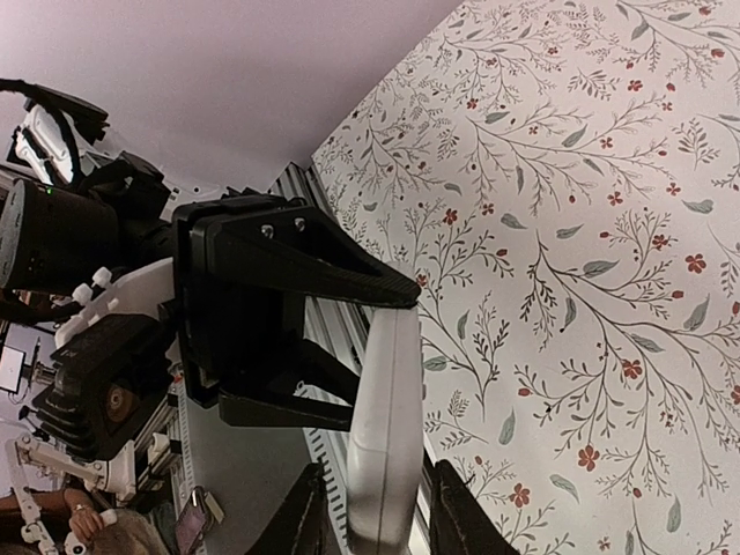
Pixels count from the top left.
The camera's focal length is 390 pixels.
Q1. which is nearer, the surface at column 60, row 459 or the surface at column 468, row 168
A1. the surface at column 468, row 168

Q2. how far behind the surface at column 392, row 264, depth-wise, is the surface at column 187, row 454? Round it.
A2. ~20cm

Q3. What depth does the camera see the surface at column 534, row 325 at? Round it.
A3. ~31cm

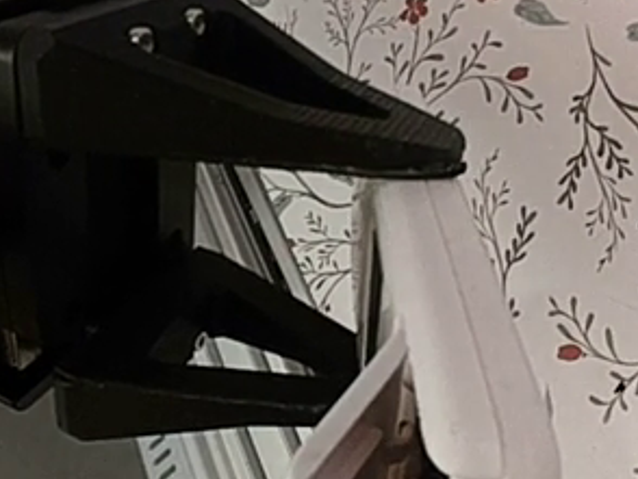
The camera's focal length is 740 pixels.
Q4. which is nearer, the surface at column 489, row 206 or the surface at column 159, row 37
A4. the surface at column 159, row 37

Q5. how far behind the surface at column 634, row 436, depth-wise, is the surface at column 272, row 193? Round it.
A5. ~17cm

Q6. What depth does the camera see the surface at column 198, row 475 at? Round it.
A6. ~41cm

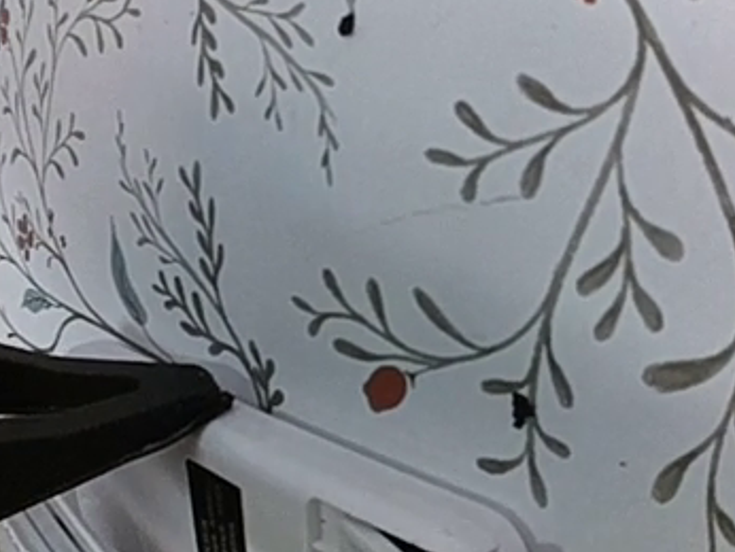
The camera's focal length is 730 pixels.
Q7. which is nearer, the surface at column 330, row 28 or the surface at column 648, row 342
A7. the surface at column 648, row 342

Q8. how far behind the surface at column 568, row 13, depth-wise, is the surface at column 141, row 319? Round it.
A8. ~9cm

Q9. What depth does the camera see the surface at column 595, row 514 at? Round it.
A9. ~9cm

